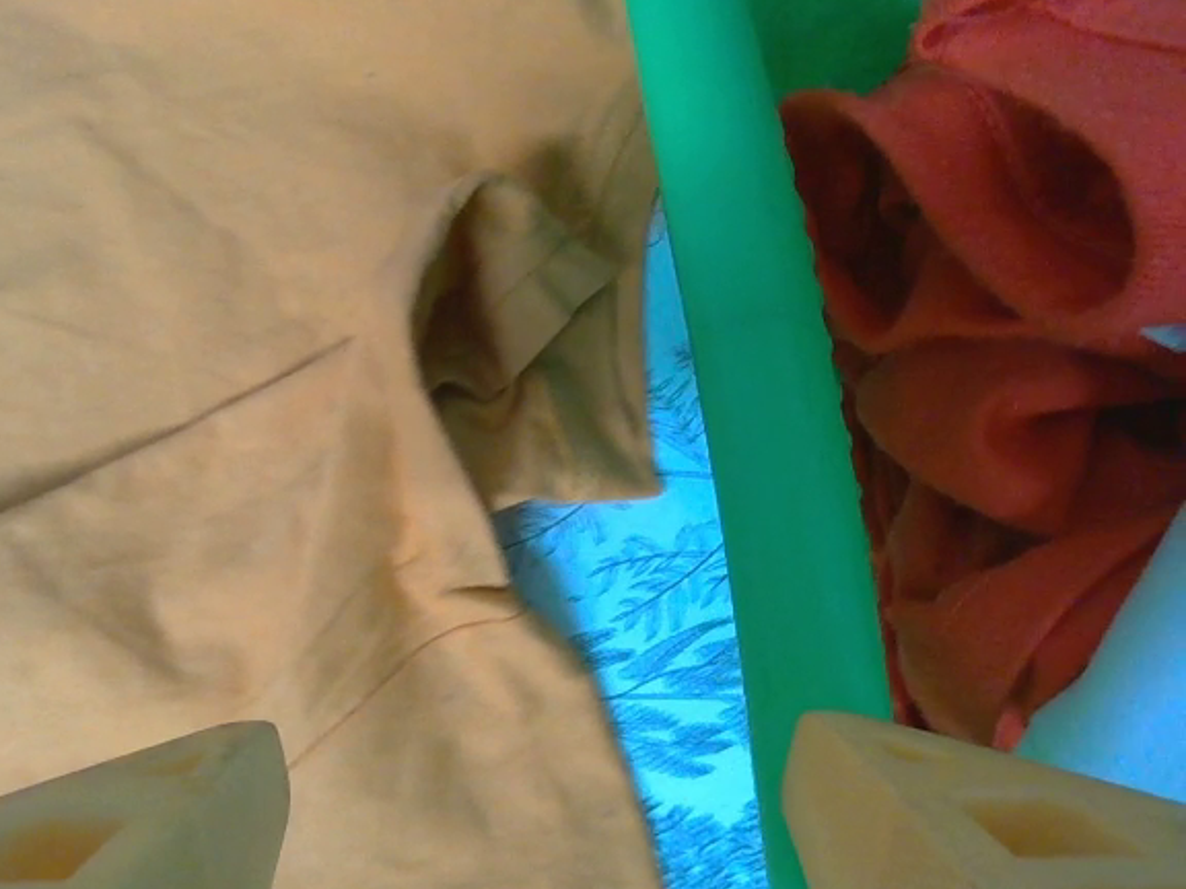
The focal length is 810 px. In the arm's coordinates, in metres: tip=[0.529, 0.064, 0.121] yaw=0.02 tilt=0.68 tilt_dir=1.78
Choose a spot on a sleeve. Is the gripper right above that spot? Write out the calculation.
Sleeve: pixel (528, 348)
Spot straight below the gripper: (605, 691)
Gap right in the picture ≈ -0.014 m
Gap up in the picture ≈ 0.080 m
Picture right, in the arm's axes = (cos(yaw), sin(yaw)) = (cos(0.02), sin(0.02)) = (1.000, 0.020)
Picture up, in the arm's axes = (-sin(yaw), cos(yaw)) = (-0.020, 1.000)
Move = gap right * picture right + gap up * picture up = -0.014 * (1.000, 0.020) + 0.080 * (-0.020, 1.000) = (-0.016, 0.080) m
Goal = tip + move = (0.529, 0.064) + (-0.016, 0.080) = (0.513, 0.144) m
Length of the move = sqrt((-0.016)^2 + 0.080^2) = 0.082 m
Lined up (within 0.02 m)? 0.082 >= 0.02, so no
